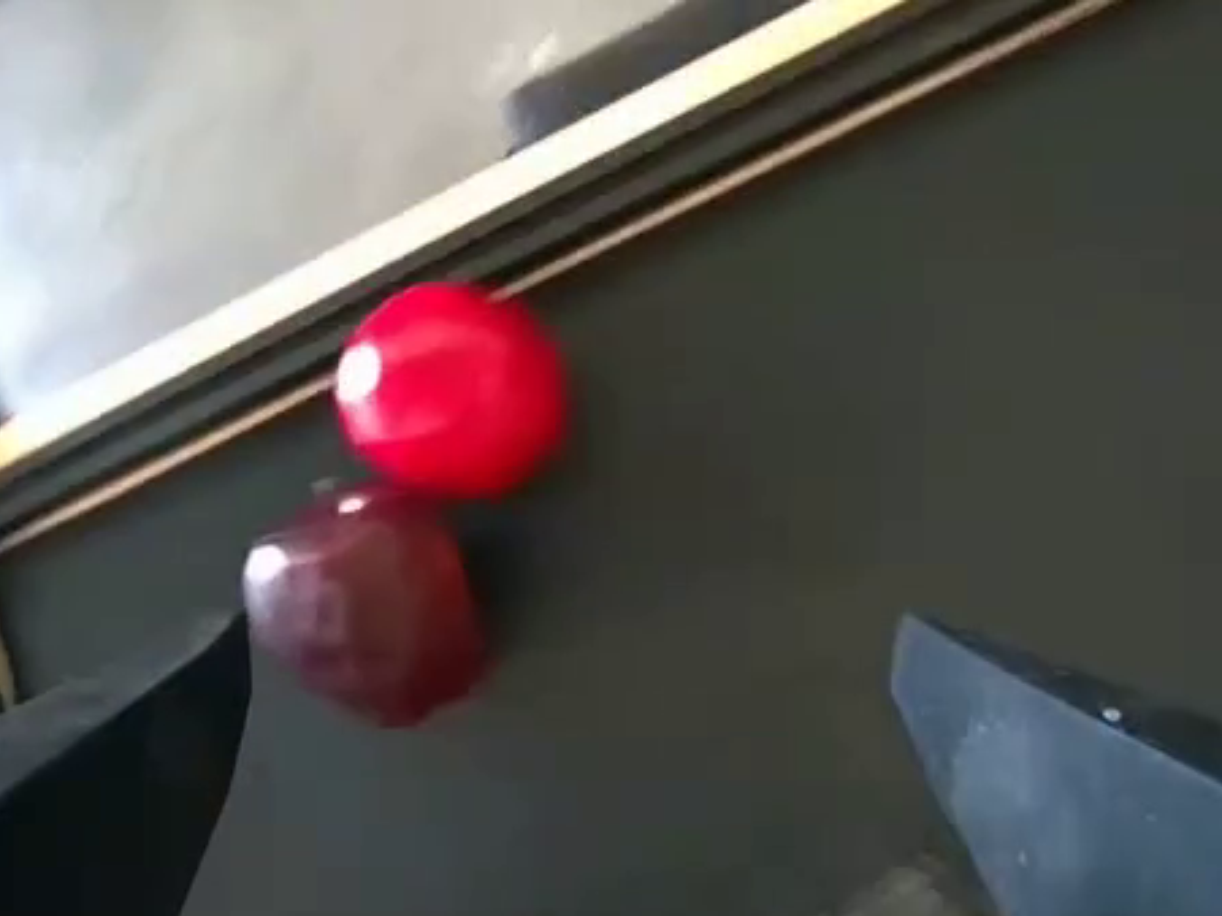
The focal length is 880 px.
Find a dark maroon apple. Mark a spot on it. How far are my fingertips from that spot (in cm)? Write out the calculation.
Where the fingertips would meet: pixel (579, 649), depth ≈ 11.0 cm
Dark maroon apple: pixel (356, 578), depth ≈ 25.7 cm
Ahead = object depth - fingertip depth = 25.7 - 11.0 = 14.7 cm
Right of the fingertips ≈ -5.1 cm
Down from the fingertips ≈ 0.5 cm
Straight-line distance = sqrt(ahead^2 + right^2 + down^2) = sqrt(14.7^2 + (-5.1)^2 + 0.5^2) = 15.6 cm
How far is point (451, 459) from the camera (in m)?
0.262
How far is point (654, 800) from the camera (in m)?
0.290
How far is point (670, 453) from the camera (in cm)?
29.4
